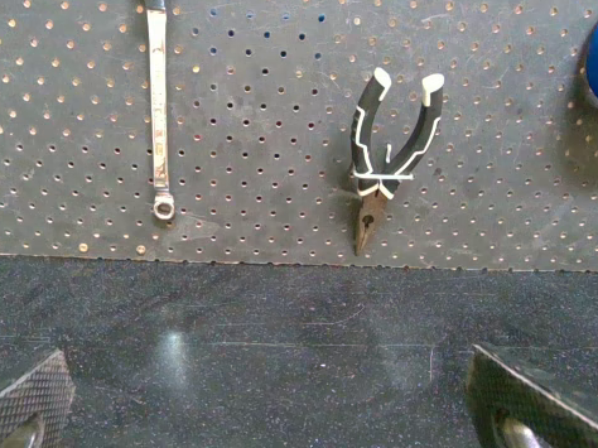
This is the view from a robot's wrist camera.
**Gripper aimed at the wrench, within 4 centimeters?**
no

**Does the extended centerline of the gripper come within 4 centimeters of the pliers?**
no

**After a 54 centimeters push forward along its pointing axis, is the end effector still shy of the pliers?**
no

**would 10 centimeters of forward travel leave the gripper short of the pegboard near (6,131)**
yes

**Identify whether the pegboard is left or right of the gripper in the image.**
left

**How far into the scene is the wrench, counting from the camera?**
31.6 centimeters

